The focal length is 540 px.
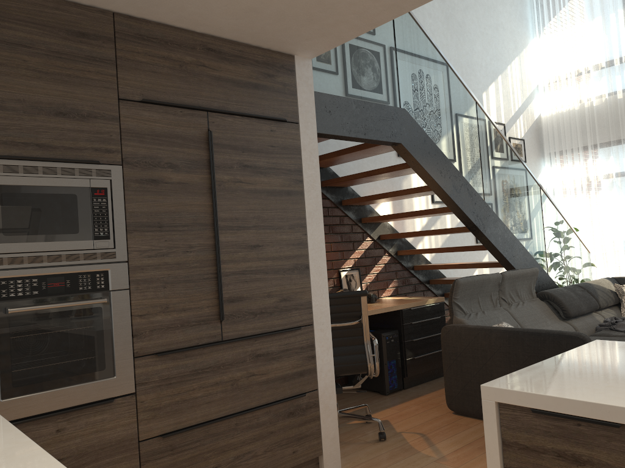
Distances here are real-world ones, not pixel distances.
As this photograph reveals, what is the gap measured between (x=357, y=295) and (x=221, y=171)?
125 cm

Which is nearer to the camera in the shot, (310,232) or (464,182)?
(310,232)

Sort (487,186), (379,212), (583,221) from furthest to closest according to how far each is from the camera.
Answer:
(583,221), (379,212), (487,186)

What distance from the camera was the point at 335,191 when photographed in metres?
5.14

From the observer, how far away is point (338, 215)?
16.9 feet

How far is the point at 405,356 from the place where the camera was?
186 inches

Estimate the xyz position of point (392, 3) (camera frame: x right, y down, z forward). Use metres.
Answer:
(0.38, -1.09, 2.55)

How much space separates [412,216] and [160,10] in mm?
3006

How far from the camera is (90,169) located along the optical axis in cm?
231

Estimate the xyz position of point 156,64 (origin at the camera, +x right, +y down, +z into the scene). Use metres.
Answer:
(-0.73, -0.80, 2.54)

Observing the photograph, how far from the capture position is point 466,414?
388 centimetres

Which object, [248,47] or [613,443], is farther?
[248,47]

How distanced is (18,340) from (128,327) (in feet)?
6.40

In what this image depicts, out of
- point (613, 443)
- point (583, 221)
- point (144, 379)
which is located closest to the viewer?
point (613, 443)

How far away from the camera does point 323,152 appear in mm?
5082

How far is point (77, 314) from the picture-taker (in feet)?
13.3

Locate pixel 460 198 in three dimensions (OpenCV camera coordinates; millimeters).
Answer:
(1201, -290, 4392)

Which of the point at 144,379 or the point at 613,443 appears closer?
the point at 613,443

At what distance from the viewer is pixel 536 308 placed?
4676 millimetres

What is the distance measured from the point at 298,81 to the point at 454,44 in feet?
13.9

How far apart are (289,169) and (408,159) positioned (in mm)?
1374

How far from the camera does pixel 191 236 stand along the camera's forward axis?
8.52 feet

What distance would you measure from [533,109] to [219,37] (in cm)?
637
